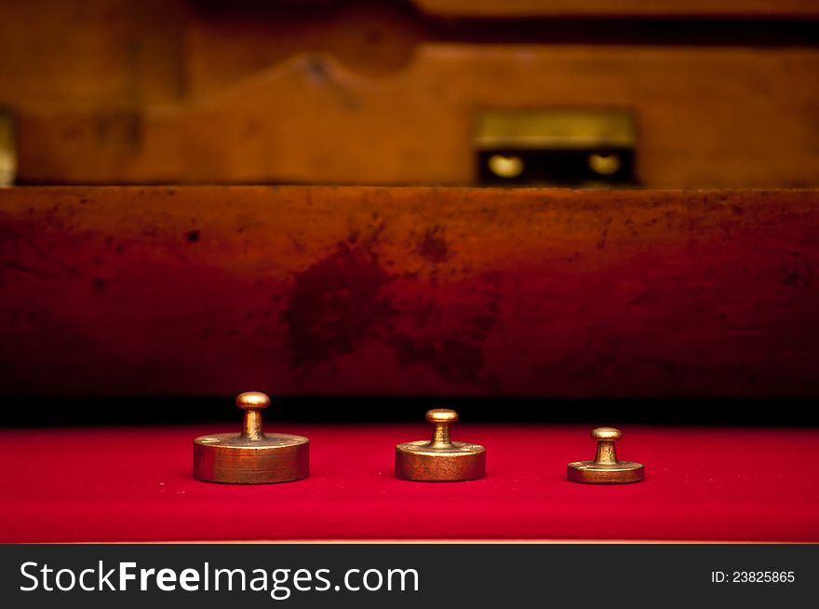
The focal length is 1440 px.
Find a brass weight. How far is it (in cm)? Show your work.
Location: (251, 451)
Edges: (194, 453), (309, 448)
Size in pixels = sqrt((309 - 194)^2 + (453 - 448)^2) = 115 px
True size: about 2.2 cm
Distance = focal length * true size / size in pixels = 1440 * 2.2 / 115 = 27.5 cm
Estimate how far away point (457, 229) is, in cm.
32.9
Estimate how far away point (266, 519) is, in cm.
25.5
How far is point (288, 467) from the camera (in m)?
0.27
